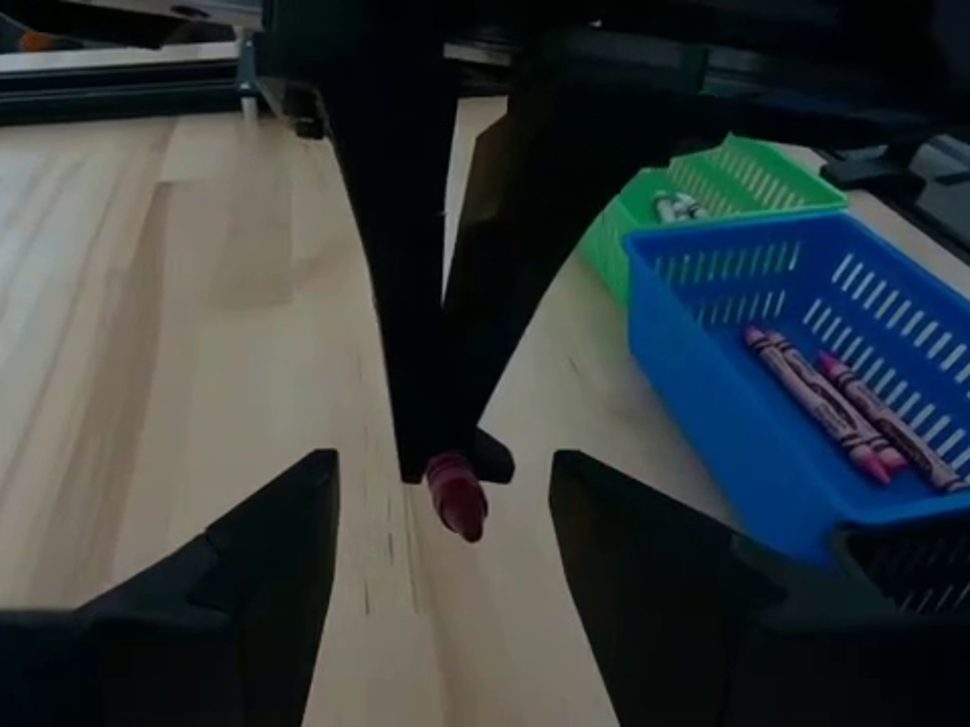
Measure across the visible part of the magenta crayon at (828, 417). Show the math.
Physical size ≈ 8.9 cm
Endpoints: (747, 328), (887, 482)
Size in the image = √((887 − 747)² + (482 − 328)²) = 208 px
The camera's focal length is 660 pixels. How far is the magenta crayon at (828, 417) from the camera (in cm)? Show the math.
Depth = focal length × physical size / size in the image = 660 × 8.9 / 208 = 28.2 cm
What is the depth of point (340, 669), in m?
0.21
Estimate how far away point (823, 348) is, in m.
0.31
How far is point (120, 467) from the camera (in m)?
0.27
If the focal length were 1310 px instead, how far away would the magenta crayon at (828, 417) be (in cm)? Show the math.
Depth = focal length × physical size / size in the image = 1310 × 8.9 / 208 = 56.1 cm
